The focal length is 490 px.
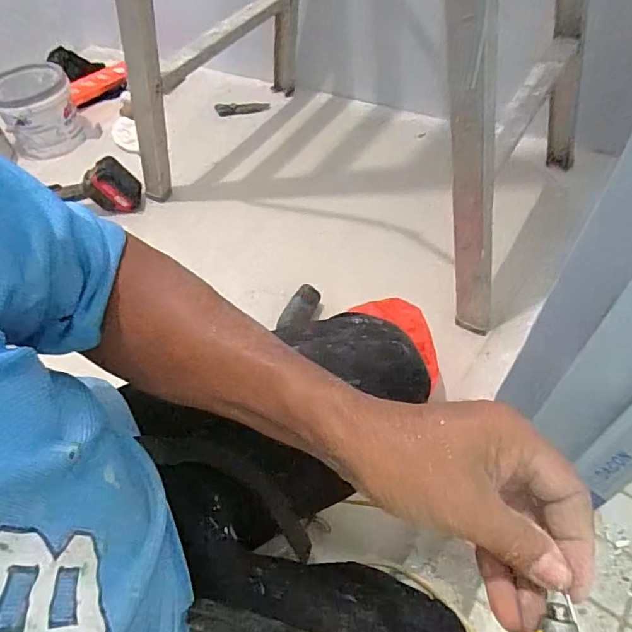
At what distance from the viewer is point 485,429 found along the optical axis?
25.6 centimetres

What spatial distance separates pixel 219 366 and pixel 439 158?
1026 mm

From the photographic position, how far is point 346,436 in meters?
0.27

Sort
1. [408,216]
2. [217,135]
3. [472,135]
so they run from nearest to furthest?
[472,135], [408,216], [217,135]

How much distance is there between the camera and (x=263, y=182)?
1.20 metres

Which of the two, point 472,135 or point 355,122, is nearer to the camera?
point 472,135

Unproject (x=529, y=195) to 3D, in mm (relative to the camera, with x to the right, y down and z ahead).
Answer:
(475, -269, 1086)

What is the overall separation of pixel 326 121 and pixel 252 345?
1240 mm

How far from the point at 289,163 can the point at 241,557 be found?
3.423ft

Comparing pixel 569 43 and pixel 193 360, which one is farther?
pixel 569 43

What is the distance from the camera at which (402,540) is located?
66.8 centimetres

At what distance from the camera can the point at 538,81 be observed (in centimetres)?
83.4

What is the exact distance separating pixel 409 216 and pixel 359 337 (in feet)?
2.31

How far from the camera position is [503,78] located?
116.6 cm

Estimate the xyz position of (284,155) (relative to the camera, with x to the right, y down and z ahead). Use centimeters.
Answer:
(-8.4, -43.2, 131.2)

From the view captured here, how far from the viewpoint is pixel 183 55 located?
3.328 ft

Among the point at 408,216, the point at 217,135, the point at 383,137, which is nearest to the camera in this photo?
the point at 408,216

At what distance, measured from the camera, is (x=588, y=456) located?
1.202 ft

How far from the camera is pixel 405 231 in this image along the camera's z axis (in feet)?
3.65

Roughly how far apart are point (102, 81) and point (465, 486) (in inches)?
65.46

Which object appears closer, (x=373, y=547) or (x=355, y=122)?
(x=373, y=547)

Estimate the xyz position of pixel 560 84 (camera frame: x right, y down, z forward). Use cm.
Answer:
(51.0, -48.3, 101.9)

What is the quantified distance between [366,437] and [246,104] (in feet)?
4.58
